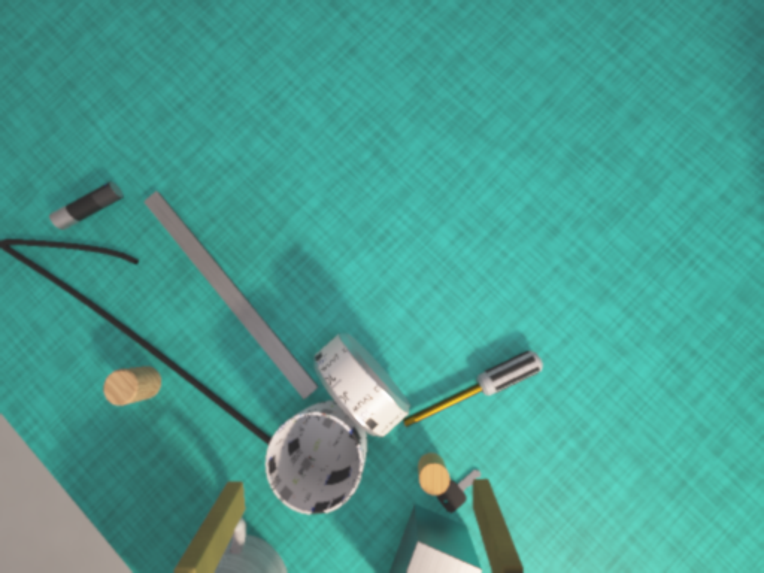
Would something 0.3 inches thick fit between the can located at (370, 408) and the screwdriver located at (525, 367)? Yep.
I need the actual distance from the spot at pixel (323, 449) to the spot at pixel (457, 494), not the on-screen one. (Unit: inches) 4.9
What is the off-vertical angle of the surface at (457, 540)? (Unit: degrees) 0
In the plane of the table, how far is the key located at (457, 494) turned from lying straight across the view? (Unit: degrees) 40
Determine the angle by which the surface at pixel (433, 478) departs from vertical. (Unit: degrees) 90
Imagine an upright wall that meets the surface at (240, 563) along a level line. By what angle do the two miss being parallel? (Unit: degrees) 0
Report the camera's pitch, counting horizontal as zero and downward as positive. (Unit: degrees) 83
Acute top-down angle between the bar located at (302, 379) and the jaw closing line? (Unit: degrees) 50
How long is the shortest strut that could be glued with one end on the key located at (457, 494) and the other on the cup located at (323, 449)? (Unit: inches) 2.9
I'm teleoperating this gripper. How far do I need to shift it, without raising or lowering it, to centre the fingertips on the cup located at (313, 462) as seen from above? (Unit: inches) 2.2
